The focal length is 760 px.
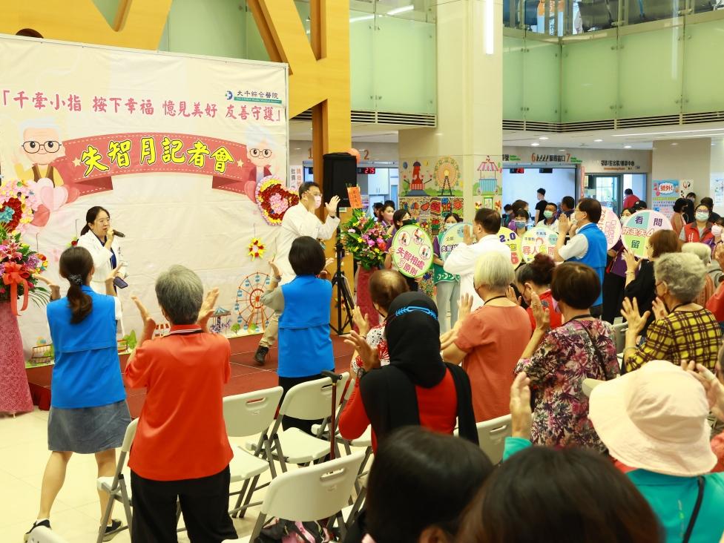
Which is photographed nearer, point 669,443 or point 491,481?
point 491,481

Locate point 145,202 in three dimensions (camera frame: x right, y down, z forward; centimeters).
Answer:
(-214, -68, 754)

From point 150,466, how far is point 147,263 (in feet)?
16.1

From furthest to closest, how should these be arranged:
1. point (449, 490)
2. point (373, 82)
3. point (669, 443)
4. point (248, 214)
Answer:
point (373, 82) → point (248, 214) → point (669, 443) → point (449, 490)

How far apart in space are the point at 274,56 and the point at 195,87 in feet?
4.00

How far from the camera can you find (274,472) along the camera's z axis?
13.5 ft

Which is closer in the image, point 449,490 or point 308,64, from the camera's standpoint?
point 449,490

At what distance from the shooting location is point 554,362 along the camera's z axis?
2.97 meters

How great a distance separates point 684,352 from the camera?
3.29 meters

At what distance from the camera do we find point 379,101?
1121cm

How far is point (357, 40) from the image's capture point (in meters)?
10.8

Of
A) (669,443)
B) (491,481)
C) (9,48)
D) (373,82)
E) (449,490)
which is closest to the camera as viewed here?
(491,481)

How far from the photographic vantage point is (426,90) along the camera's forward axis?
11.8m

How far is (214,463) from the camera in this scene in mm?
3001

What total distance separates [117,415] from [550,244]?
4945mm

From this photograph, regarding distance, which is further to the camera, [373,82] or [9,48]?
[373,82]

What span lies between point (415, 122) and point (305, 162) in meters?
4.23

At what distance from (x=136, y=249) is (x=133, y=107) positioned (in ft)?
4.50

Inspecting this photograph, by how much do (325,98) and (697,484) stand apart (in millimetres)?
7638

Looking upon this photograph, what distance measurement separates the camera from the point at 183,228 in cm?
784

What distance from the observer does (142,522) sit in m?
2.98

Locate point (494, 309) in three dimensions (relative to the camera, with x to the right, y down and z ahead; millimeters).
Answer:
(601, 173, 3474)

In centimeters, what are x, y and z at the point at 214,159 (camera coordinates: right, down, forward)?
(-155, -118, 800)
